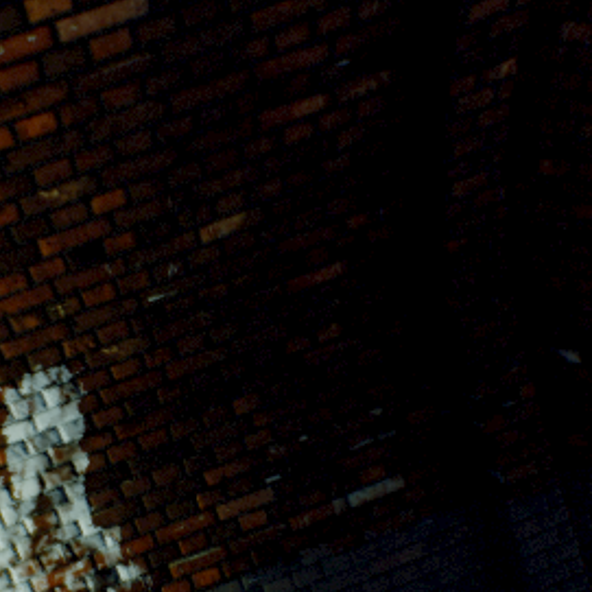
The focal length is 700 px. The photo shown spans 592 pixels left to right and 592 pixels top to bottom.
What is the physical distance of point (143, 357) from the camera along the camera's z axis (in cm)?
304

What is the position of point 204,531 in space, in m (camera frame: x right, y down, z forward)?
(-0.45, 1.14, 3.21)

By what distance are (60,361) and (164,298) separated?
1.74 feet

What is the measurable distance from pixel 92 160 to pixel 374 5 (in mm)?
1123

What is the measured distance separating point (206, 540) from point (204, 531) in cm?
5

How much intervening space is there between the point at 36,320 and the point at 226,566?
1.50m

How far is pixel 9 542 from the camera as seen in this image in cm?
294

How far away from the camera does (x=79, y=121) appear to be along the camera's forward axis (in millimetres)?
2454

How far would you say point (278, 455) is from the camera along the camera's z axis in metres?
3.32

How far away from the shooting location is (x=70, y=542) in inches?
119

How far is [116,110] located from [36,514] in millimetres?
1799

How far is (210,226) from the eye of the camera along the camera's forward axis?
116 inches

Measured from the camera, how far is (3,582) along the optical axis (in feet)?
9.63

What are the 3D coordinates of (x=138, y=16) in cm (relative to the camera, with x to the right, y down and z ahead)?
(-52, -86, 231)

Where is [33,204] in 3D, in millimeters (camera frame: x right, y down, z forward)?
(-987, -332, 2555)

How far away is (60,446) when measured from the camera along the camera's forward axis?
9.80 ft

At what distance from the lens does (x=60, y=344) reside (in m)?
2.87
